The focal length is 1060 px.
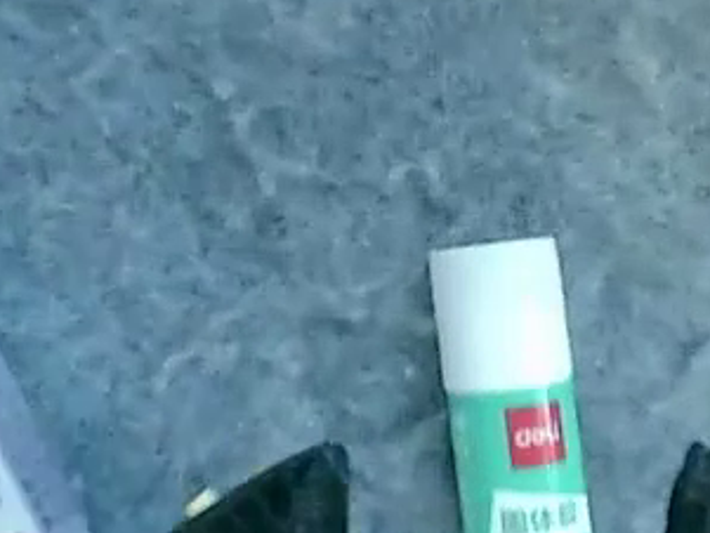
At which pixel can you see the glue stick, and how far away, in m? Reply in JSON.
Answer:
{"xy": [522, 512], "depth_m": 0.154}

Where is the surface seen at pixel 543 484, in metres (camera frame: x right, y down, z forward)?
(0.028, 0.032, 0.154)

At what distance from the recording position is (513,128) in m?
0.174

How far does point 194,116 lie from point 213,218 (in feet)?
0.056

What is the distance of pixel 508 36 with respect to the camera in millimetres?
174

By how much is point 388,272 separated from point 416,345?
0.013m

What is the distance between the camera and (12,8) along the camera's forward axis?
0.596 feet

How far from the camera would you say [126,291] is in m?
0.178

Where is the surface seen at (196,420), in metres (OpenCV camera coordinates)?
(-0.026, 0.025, 0.177)

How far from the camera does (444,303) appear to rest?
161 millimetres

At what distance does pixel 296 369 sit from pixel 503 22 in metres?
0.067

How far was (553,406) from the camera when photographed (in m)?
0.156

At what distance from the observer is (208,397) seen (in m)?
0.177

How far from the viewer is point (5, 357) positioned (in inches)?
7.06

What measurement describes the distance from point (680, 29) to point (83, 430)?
0.118m
